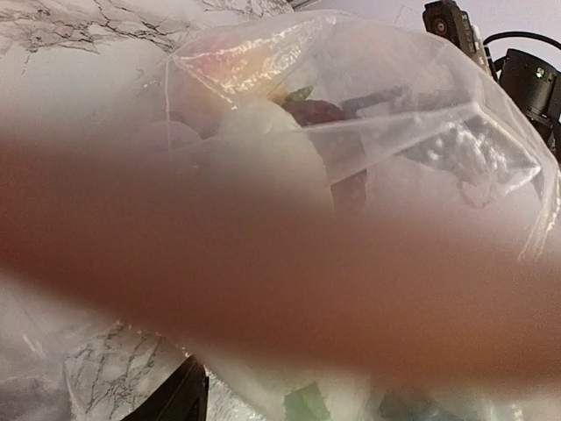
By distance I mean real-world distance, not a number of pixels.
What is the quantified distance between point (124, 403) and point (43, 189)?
112mm

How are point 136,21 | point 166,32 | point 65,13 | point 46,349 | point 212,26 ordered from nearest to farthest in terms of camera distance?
point 46,349
point 65,13
point 136,21
point 166,32
point 212,26

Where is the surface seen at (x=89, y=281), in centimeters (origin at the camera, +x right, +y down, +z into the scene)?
(-9.4, 3.1, 11.8)

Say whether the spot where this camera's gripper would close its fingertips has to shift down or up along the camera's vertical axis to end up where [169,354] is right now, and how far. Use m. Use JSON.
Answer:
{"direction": "down", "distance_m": 0.026}

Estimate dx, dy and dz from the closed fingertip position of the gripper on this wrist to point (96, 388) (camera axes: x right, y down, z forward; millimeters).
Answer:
(-91, 29, 11)

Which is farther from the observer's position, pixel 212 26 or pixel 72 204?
pixel 212 26

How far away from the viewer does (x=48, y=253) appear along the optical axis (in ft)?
0.335

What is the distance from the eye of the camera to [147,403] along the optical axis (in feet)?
0.200

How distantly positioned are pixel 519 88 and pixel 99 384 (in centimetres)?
37.3

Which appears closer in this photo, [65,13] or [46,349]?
[46,349]

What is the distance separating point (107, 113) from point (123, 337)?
123 mm

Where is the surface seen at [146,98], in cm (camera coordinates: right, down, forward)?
(-9.2, -7.8, 17.0)

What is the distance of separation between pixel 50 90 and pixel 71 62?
0.97 inches

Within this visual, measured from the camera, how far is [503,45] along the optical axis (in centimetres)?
41.4

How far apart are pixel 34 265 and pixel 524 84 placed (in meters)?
0.368

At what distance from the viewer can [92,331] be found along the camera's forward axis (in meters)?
0.112

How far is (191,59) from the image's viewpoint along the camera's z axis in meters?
0.202

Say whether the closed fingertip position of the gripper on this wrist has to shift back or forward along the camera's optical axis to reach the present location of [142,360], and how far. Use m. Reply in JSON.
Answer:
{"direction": "forward", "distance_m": 0.038}

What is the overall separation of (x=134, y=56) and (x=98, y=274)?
0.143m

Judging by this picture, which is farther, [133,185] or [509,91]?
[509,91]

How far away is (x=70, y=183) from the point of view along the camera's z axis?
0.387 ft

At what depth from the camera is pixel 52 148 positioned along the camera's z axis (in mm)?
111

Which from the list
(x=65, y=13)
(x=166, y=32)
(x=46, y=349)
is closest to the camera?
(x=46, y=349)

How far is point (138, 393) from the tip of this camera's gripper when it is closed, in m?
0.092

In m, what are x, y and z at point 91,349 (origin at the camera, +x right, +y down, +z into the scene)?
(-0.092, 0.063, 0.109)

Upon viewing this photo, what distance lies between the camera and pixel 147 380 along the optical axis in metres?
0.130

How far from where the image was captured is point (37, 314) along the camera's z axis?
9.1 cm
